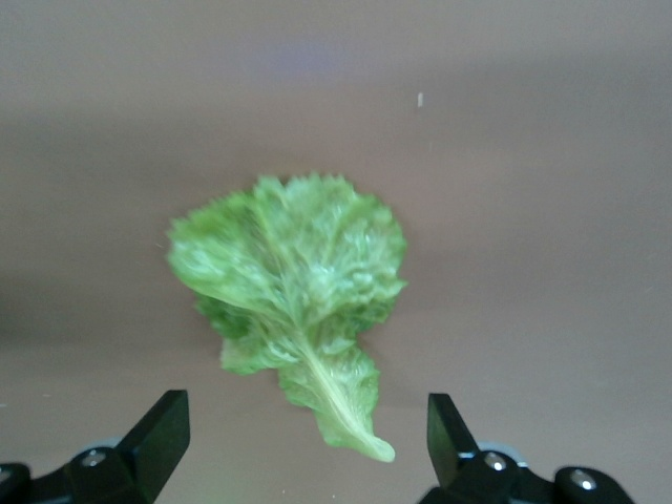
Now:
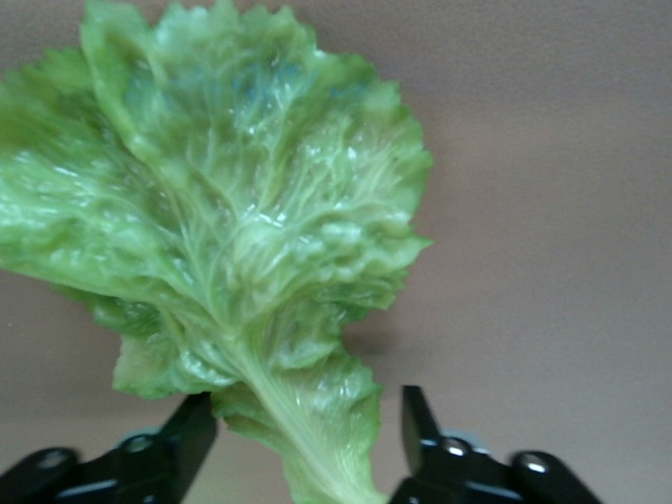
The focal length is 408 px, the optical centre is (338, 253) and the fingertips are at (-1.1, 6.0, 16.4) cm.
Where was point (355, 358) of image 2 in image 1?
[363, 353]
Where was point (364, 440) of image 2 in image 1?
[369, 405]
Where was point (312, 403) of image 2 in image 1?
[340, 377]
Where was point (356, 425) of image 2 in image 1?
[364, 394]
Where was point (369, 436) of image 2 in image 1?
[372, 402]
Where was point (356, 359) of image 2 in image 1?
[364, 354]
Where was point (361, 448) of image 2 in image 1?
[367, 410]
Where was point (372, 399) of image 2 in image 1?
[374, 378]
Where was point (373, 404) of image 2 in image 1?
[374, 382]
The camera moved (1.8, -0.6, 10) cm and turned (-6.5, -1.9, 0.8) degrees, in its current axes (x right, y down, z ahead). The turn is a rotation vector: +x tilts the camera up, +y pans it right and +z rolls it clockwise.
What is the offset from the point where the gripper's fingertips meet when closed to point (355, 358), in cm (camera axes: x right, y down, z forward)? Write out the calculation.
Match in image 1: (363, 353)
Lens distortion: small
With the camera's turn undone = (363, 353) rotated by (6.5, 1.9, -0.8) degrees = (377, 305)
Disparity in y = 305 - 358 = -53 px
Pixels from centre = 305 - 253 = 52 px
Depth = (focal length * move down - pixels from centre * move ahead) / disparity = (408 * (-0.6) - 52 * 10) / (-53) = (-244.8 - 520) / (-53) = -764.8 / (-53) = 14.4 cm
Right of the camera = (x - centre x) * depth / focal length = (355 - 338) * 14.4 / 408 = 0.6 cm
Down from the camera = (y - centre y) * depth / focal length = (358 - 253) * 14.4 / 408 = 3.7 cm
Offset = (right, down, depth) - fingertips = (0.6, 3.7, 14.4) - (-1.1, 6.0, 16.4) = (1.7, -2.3, -2.0) cm
Between the fingers? no
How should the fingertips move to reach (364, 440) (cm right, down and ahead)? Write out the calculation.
Match in image 1: (369, 405)
Lens distortion: small
With the camera's turn undone = (369, 405) rotated by (6.5, 1.9, -0.8) degrees = (383, 354)
Disparity in y = 354 - 440 = -86 px
Pixels from centre = 354 - 253 = 101 px
Depth = (focal length * move down - pixels from centre * move ahead) / disparity = (408 * (-0.6) - 101 * 10) / (-86) = (-244.8 - 1010) / (-86) = -1254.8 / (-86) = 14.6 cm
Right of the camera = (x - centre x) * depth / focal length = (364 - 338) * 14.6 / 408 = 0.9 cm
Down from the camera = (y - centre y) * depth / focal length = (440 - 253) * 14.6 / 408 = 6.7 cm
Offset = (right, down, depth) - fingertips = (0.9, 6.7, 14.6) - (-1.1, 6.0, 16.4) = (2.0, 0.7, -1.8) cm
Between the fingers? maybe
